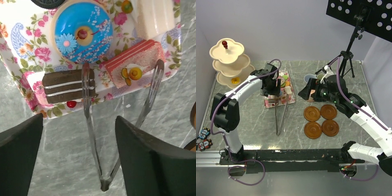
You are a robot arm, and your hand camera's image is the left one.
- Are the gripper and the chocolate layered slice near x=68, y=84 aligned to within 0.95 cm? Reply YES or NO.
- NO.
- Are the gripper and the blue iced doughnut near x=81, y=35 aligned to within 2 cm? Reply YES or NO.
- NO.
- Are the gripper and the pink slice near x=135, y=65 aligned to within 3 cm? Reply YES or NO.
- NO.
- Are the gripper and the floral tray near x=16, y=36 aligned to within 5 cm? Reply YES or NO.
- NO.
- Along the tool's pointing axis, how far past the tip is the floral tray near x=16, y=36? Answer in a sentence.
- The approach depth from the fingertips to the floral tray near x=16, y=36 is about 9.4 cm.
- Tell me how much farther the gripper must advance to line up with the pink slice near x=135, y=65. Answer in a sentence.
- Depth-wise, along the approach, the pink slice near x=135, y=65 lies in front of the fingers by 6.5 cm.
